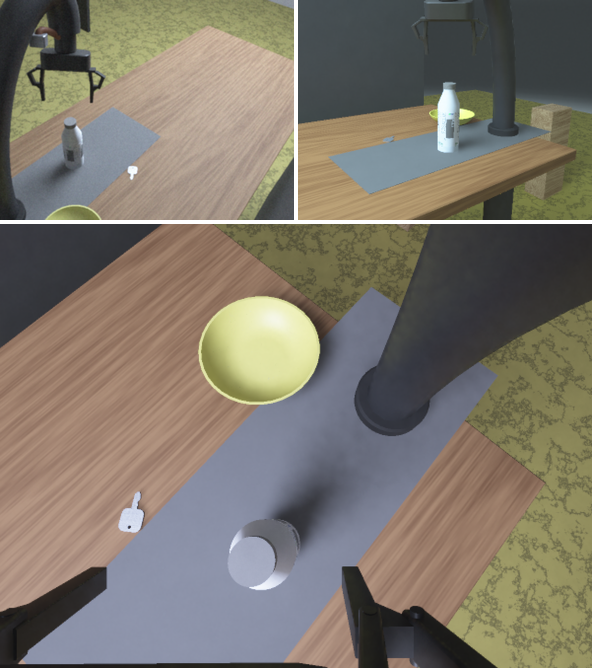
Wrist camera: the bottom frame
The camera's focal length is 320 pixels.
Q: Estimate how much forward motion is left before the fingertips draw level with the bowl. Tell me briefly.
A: Roughly 283 millimetres.
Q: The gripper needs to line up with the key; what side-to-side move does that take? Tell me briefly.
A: Should be 165 millimetres left.
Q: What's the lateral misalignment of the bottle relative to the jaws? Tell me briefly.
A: Something like 7 millimetres right.
